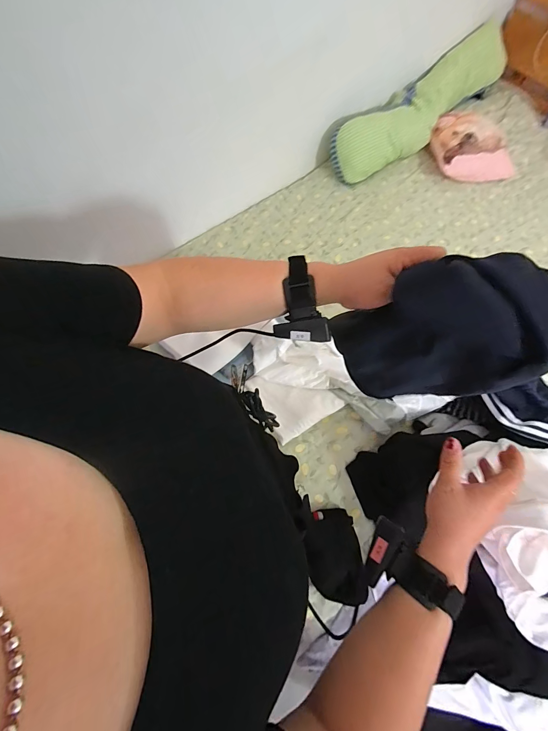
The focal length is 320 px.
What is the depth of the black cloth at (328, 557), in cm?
66.8
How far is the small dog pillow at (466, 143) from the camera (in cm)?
113.9
